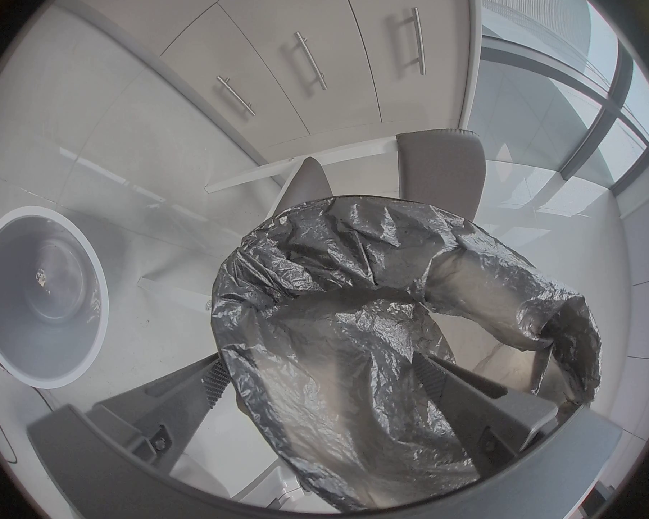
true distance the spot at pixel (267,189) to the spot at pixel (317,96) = 0.532 metres
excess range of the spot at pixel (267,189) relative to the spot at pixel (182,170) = 0.388 metres
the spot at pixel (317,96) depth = 0.390 metres
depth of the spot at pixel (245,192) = 0.718 metres
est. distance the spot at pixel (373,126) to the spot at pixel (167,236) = 0.681 metres
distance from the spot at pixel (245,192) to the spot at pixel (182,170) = 0.281 metres
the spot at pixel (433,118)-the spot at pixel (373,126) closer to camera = The spot at pixel (433,118)
